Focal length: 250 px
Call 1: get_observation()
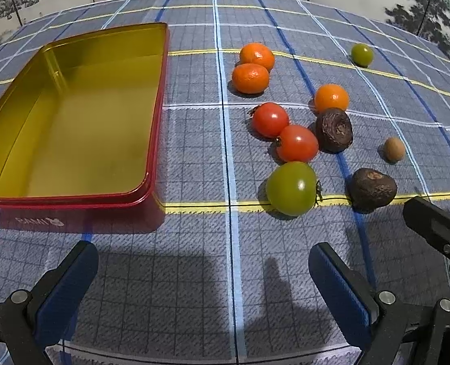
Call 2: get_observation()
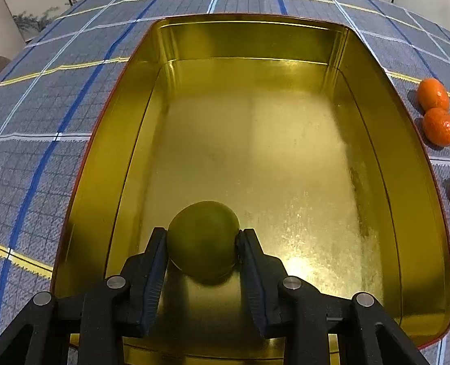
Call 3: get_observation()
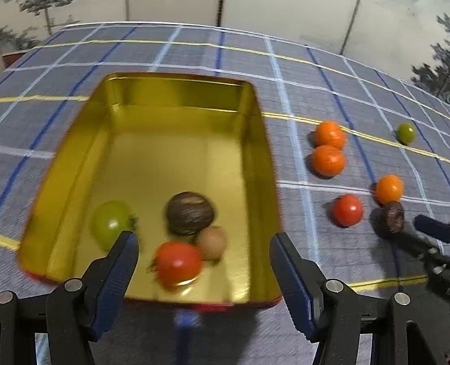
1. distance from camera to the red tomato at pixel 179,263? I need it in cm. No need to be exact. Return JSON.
{"answer_cm": 16}
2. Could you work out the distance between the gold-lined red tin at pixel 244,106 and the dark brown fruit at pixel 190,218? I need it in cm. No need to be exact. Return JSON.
{"answer_cm": 17}
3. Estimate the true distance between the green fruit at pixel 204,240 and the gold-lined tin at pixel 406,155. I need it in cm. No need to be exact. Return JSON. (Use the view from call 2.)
{"answer_cm": 13}
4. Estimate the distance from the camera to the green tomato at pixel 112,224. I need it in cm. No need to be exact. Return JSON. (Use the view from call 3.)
{"answer_cm": 16}
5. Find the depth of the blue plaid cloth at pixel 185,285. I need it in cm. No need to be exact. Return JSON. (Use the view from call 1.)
{"answer_cm": 15}
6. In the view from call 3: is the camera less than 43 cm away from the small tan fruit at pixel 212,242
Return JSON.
{"answer": true}
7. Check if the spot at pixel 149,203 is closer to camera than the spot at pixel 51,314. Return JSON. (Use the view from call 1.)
{"answer": false}
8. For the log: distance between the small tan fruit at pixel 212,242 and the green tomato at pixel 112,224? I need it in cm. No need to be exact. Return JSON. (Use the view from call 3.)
{"answer_cm": 7}
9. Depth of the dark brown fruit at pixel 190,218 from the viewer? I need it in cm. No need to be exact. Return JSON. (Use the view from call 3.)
{"answer_cm": 18}
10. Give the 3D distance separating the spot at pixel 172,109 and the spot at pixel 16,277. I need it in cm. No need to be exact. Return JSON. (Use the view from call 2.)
{"answer_cm": 18}
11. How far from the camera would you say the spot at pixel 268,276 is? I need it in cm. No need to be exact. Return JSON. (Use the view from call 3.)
{"answer_cm": 18}
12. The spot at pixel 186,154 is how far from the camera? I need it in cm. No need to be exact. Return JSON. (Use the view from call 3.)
{"answer_cm": 26}
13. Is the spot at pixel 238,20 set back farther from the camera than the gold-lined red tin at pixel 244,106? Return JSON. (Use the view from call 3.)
{"answer": true}
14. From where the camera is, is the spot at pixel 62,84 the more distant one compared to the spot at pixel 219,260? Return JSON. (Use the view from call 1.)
{"answer": true}
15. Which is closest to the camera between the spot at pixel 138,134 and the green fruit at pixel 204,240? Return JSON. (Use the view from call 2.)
{"answer": "green fruit at pixel 204,240"}
